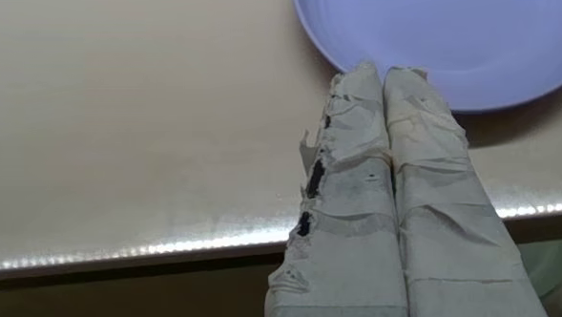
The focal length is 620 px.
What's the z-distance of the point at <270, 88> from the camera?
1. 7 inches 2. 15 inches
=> 2
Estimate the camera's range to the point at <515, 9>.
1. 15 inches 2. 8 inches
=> 1
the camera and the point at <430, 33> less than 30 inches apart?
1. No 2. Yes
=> 2
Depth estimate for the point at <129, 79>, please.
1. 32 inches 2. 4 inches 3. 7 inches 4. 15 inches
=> 4
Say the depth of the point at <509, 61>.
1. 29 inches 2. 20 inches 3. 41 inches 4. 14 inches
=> 4
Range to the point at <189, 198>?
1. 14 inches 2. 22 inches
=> 1
